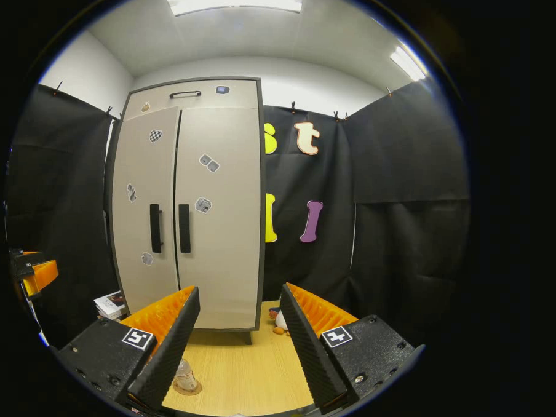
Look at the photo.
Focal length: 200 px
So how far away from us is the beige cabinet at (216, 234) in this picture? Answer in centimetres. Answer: 11.7 cm
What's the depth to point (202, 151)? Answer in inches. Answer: 4.4 in
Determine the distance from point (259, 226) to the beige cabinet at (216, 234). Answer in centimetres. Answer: 2.9 cm
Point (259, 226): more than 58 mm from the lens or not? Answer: yes
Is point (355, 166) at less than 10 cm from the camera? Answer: no
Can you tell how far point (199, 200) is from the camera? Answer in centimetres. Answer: 11.3 cm
